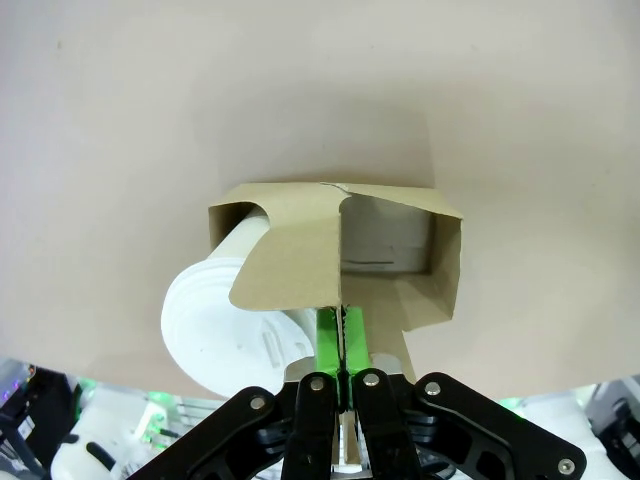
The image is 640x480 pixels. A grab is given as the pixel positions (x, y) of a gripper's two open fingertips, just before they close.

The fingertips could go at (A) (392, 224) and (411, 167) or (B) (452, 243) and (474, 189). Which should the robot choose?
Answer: A

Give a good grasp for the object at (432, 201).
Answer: [[397, 212], [402, 180]]

